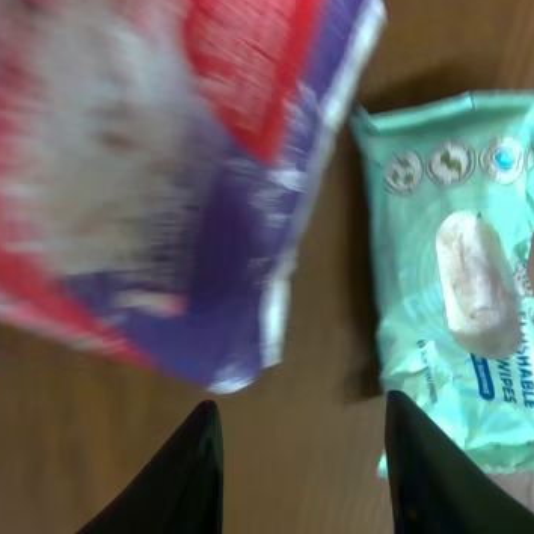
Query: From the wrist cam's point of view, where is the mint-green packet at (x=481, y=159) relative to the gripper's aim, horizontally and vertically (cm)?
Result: 5.3 cm right, then 4.0 cm up
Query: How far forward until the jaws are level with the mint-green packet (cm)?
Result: 6.4 cm
